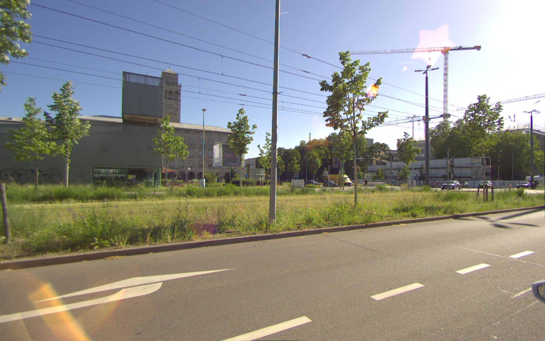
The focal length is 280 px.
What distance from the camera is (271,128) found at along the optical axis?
24.0 ft

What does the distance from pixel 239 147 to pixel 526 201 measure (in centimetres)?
1726

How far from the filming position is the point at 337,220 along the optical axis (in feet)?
26.9

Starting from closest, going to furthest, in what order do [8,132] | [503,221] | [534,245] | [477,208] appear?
[534,245] < [503,221] < [477,208] < [8,132]

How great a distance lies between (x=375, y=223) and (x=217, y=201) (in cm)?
725

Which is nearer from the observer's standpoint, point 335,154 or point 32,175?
point 335,154

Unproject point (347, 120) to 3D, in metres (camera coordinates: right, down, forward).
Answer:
(2.71, -1.87, 10.41)

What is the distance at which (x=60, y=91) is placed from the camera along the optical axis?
48.5 feet

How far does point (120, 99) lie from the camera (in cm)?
3275

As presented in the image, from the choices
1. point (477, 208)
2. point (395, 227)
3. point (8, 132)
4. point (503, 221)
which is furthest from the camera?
point (8, 132)

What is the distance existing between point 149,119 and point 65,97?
950 inches

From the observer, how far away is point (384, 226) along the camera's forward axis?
7788 mm

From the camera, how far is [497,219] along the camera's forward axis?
9.81 metres

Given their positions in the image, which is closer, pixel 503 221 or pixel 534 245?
pixel 534 245

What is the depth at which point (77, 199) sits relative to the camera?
13.2m

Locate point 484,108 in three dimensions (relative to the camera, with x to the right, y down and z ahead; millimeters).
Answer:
(11910, -3497, 15830)

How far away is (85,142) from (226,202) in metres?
27.4

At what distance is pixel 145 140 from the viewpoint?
34.0 m

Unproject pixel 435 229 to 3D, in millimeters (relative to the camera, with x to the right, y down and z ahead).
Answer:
(4519, 1520, 7826)

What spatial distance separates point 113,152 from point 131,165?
7.57 feet

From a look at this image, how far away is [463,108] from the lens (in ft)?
52.7

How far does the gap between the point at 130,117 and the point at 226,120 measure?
23353 mm

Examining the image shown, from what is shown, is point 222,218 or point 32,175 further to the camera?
point 32,175
